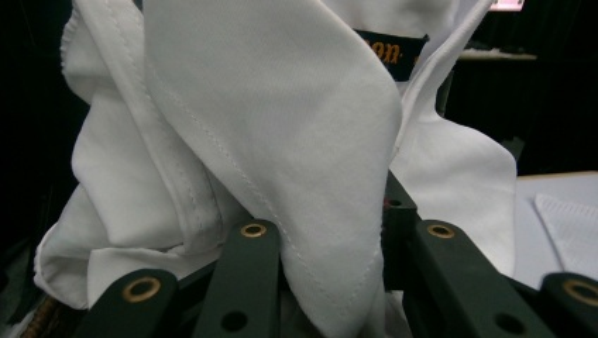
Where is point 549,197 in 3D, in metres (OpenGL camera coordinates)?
(0.400, -0.046, -0.485)

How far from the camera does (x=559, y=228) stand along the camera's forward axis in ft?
1.364

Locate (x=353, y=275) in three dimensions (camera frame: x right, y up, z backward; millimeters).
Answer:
(13, -26, -76)

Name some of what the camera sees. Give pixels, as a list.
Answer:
- dark label [391, 52]

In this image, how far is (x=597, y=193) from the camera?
1.649ft

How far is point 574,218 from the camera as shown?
0.436m

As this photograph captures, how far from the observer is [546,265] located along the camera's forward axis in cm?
36.1

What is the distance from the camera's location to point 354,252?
0.076m

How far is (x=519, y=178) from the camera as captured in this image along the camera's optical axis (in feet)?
1.777

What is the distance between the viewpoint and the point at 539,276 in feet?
1.133

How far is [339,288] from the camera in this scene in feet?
0.250
